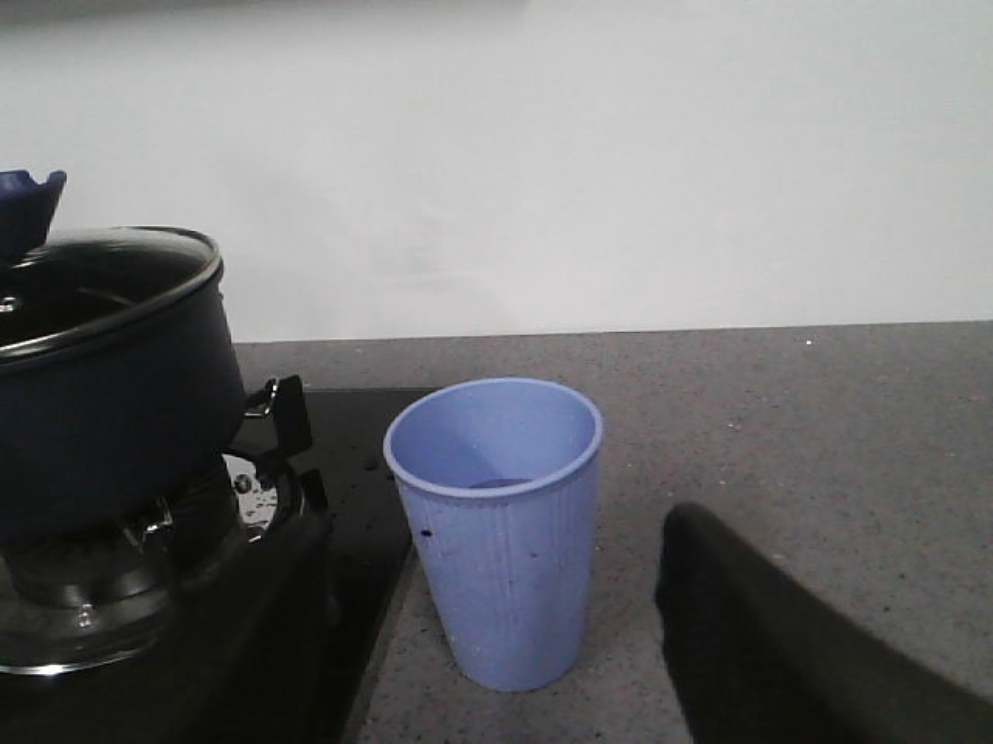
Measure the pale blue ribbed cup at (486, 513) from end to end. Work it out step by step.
Real size ≈ 12.1 cm
Endpoints: (471, 678), (499, 379)
Apparent size = √((499 - 471)² + (678 - 379)²) = 300 px
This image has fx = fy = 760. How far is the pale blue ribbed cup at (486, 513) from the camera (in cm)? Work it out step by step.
Distance from the camera = focal length × real size / apparent size = 760 × 12.1 / 300 = 30.7 cm
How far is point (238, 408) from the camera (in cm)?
36.0
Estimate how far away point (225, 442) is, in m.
0.349
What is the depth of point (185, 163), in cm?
60.5
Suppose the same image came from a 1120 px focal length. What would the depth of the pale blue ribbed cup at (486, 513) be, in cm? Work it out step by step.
Distance from the camera = focal length × real size / apparent size = 1120 × 12.1 / 300 = 45.2 cm
